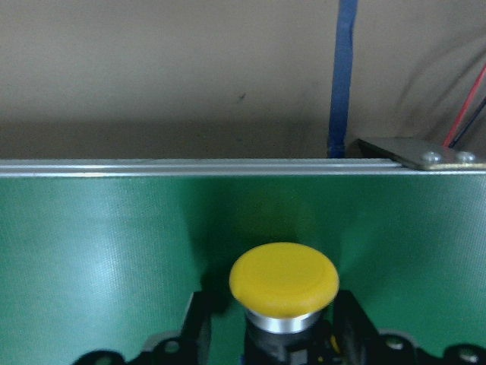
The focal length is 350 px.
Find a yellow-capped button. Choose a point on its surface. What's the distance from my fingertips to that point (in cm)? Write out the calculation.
Where the fingertips would meet: pixel (270, 309), depth ≈ 16.0 cm
Yellow-capped button: pixel (281, 279), depth ≈ 12.6 cm
Ahead = object depth − fingertip depth = 12.6 − 16.0 = -3.4 cm
Right of the fingertips ≈ 0.1 cm
Down from the fingertips ≈ -2.3 cm
Straight-line distance = √(ahead² + right² + down²) = √((-3.4)² + 0.1² + (-2.3)²) = 4.1 cm
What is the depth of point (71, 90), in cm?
19.5
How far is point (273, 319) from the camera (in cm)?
12.4
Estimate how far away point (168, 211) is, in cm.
14.2
